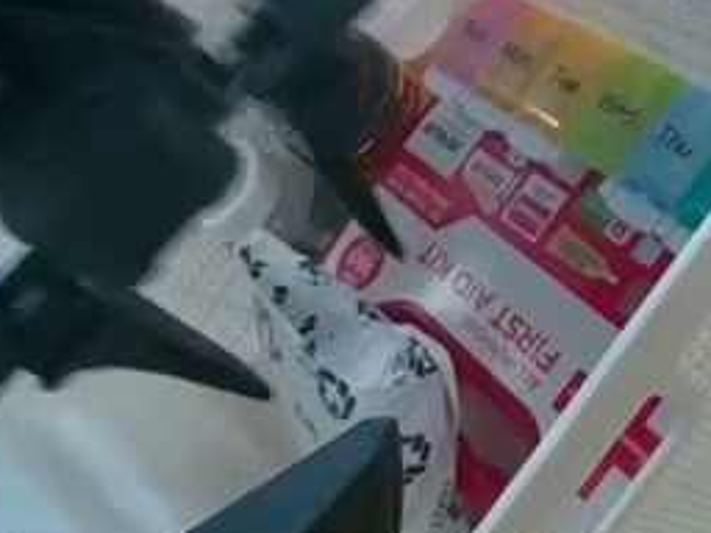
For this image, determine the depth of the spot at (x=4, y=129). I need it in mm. 250
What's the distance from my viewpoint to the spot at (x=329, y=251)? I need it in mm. 494
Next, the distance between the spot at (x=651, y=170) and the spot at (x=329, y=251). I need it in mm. 215
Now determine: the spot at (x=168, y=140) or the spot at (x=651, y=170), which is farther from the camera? spot at (x=651, y=170)
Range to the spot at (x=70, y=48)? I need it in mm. 249
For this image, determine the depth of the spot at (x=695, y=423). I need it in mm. 218
